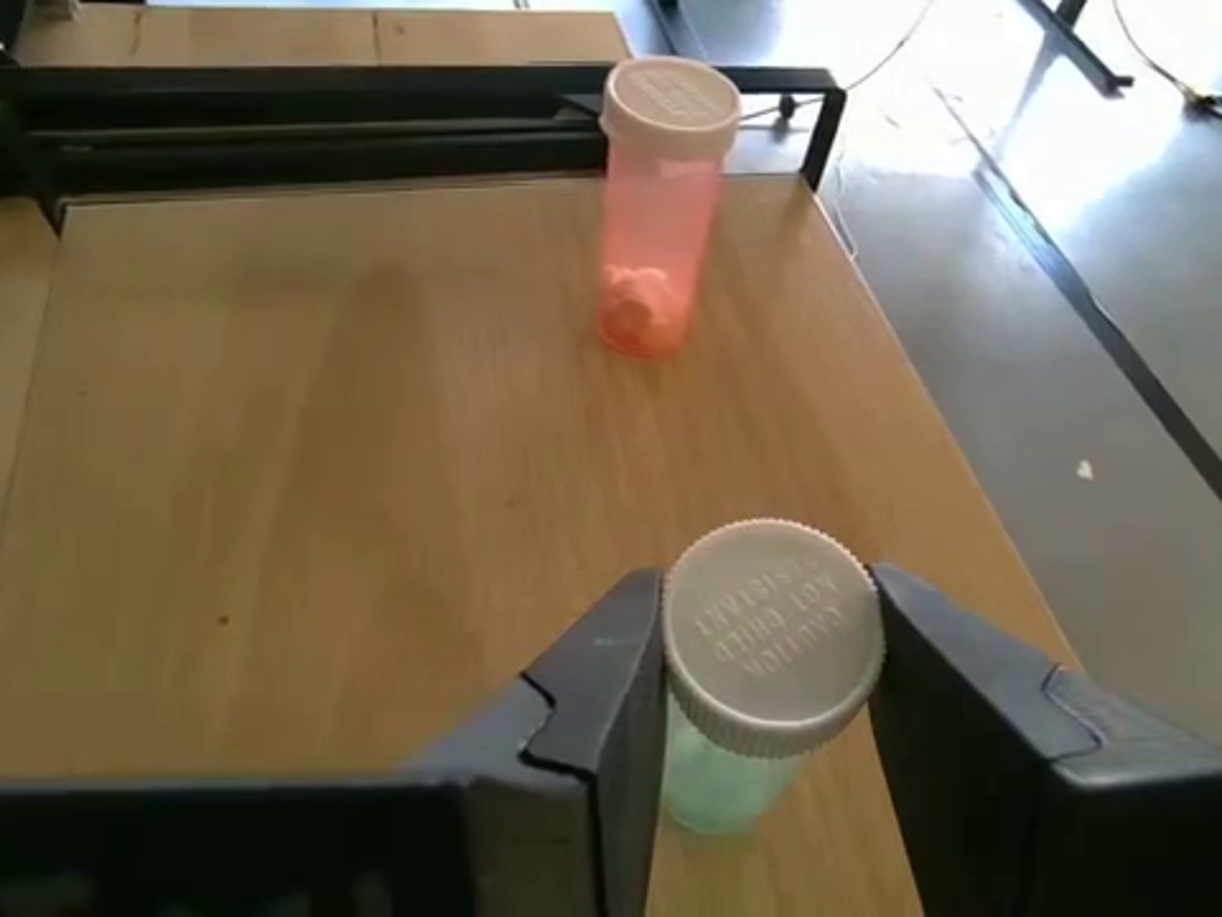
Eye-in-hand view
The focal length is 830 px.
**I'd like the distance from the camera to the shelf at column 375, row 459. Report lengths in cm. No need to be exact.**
The camera is 17cm from the shelf at column 375, row 459.

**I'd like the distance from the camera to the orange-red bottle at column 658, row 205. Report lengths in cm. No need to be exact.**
The camera is 17cm from the orange-red bottle at column 658, row 205.

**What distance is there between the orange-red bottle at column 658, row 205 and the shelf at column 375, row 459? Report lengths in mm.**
Looks like 79mm.

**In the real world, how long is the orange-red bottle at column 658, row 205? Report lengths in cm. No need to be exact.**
Around 7cm long.

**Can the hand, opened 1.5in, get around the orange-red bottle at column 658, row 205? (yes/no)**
Yes.

